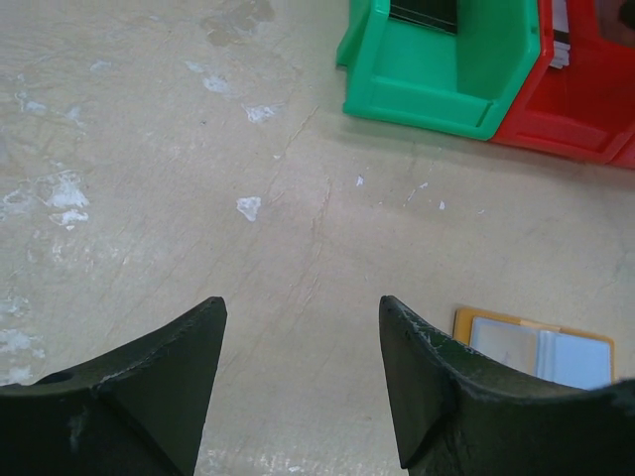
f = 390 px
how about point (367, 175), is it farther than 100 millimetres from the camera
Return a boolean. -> true
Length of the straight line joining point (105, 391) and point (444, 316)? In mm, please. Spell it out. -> two hundred sixty-three millimetres
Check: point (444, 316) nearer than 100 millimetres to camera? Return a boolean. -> false
